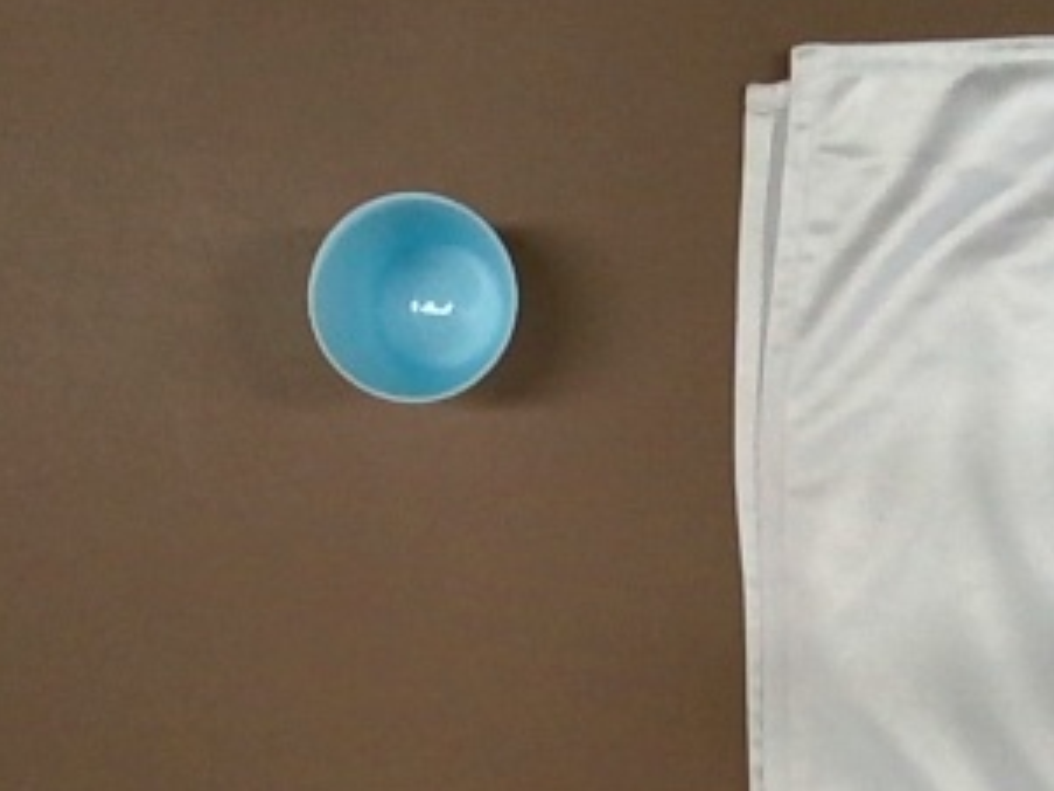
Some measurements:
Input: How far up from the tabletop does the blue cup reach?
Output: 2.3 inches
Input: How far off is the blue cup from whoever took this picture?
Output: 22.7 inches
